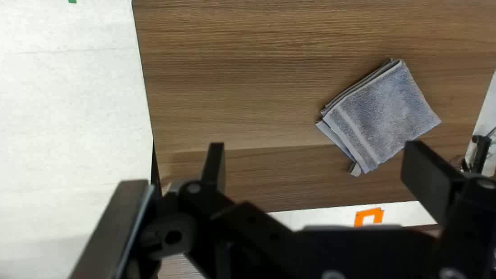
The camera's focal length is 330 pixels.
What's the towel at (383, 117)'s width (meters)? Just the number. 0.186
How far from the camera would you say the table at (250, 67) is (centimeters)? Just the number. 56.9
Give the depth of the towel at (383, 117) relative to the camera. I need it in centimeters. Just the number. 63.6
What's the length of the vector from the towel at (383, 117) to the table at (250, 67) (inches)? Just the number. 10.8
